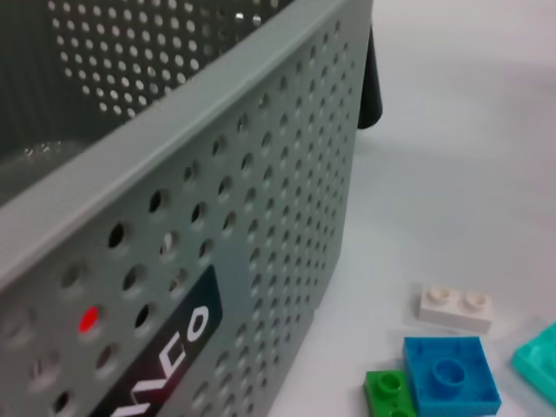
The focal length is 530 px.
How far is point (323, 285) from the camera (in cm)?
23.6
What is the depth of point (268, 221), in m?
0.144
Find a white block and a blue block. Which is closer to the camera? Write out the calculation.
White block: at (448, 307), depth ≈ 24.3 cm
Blue block: at (453, 384), depth ≈ 21.1 cm
Compare the depths: 21.1 < 24.3
Closer to the camera: blue block
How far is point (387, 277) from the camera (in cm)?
26.9
